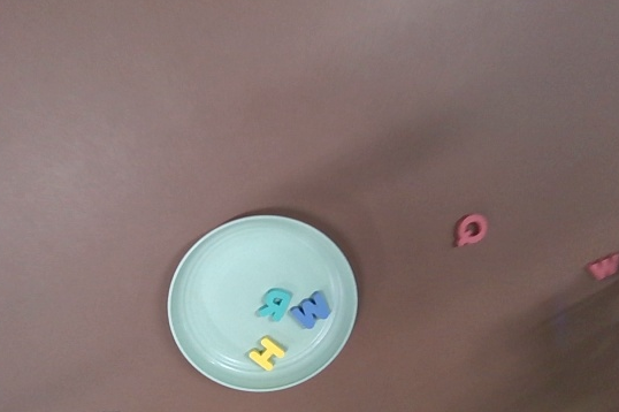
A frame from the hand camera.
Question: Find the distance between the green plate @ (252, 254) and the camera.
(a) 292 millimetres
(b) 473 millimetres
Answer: (b)

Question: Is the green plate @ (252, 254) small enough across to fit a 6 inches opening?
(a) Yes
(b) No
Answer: (b)

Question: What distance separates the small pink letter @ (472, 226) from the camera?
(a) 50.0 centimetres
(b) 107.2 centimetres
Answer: (a)

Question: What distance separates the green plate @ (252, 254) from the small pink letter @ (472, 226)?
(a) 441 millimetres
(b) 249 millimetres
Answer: (b)

